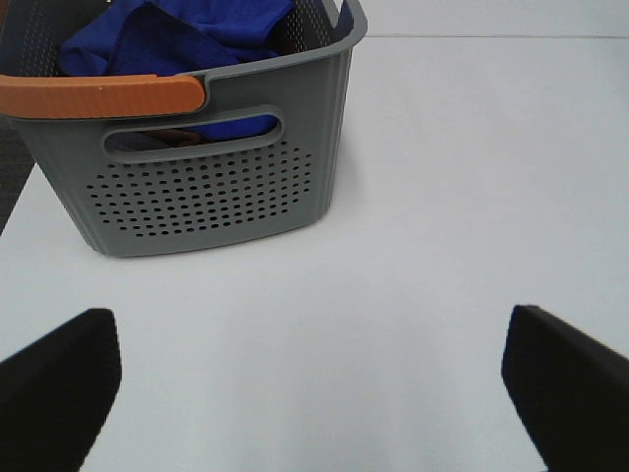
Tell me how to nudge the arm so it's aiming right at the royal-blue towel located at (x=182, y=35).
Just 0.113 metres left and 0.067 metres up.
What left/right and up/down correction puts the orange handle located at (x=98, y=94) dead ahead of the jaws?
That's 0.123 metres left and 0.036 metres up.
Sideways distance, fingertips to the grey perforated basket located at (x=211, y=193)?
Estimate: 0.075 metres left.
